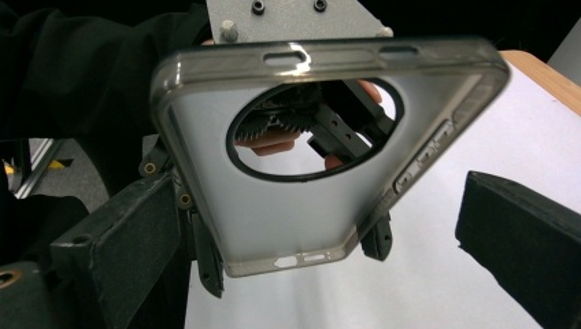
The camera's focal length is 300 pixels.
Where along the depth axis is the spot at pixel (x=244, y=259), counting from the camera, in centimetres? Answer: 17.7 centimetres
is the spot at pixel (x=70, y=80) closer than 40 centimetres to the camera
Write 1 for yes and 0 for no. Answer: 1
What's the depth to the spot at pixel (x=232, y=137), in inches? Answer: 2.8 inches
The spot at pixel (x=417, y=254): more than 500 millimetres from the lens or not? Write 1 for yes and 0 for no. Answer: 0
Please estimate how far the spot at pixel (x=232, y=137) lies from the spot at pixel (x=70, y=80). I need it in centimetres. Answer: 25.4 centimetres
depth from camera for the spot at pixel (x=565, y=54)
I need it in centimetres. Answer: 132.2 centimetres
